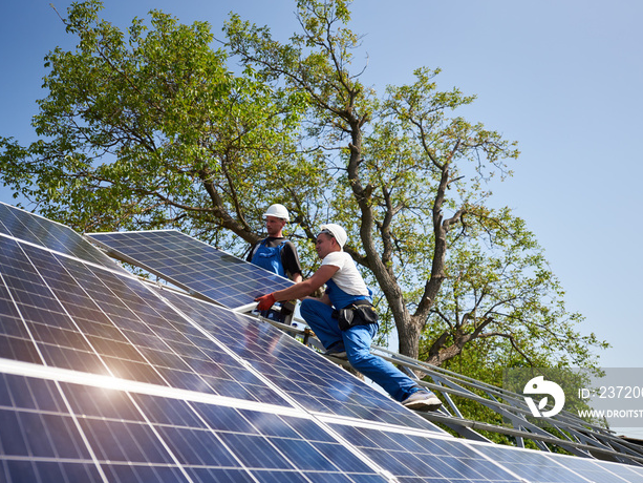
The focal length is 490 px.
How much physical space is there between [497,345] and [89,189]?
56.5ft

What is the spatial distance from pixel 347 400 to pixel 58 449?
8.73ft

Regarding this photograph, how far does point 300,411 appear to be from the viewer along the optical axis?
3074 millimetres

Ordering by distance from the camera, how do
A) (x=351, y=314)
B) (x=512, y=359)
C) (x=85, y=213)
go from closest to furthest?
(x=351, y=314), (x=85, y=213), (x=512, y=359)

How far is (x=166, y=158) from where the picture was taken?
47.7ft

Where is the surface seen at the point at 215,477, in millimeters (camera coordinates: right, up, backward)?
(-392, -873, -1811)

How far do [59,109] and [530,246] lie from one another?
18.9 meters

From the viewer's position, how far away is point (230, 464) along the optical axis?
6.43 feet

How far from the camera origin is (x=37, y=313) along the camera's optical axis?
273 centimetres

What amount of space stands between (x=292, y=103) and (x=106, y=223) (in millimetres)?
7148

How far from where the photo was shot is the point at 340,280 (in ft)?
18.6

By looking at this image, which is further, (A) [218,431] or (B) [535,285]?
(B) [535,285]

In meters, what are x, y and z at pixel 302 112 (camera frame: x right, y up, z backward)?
(-0.65, 4.45, -16.89)

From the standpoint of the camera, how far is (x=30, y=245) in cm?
478

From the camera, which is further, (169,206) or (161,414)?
(169,206)

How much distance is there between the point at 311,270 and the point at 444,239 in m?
5.76

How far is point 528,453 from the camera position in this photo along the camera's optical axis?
14.9 ft

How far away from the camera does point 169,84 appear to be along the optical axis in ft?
53.7

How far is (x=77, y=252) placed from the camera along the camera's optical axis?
5.50 metres

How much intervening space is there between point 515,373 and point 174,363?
22448 millimetres

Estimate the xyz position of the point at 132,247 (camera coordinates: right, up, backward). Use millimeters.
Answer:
(-2787, -86, -7276)

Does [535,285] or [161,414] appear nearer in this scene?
[161,414]

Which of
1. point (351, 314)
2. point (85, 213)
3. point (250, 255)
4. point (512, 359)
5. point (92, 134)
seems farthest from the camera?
point (512, 359)
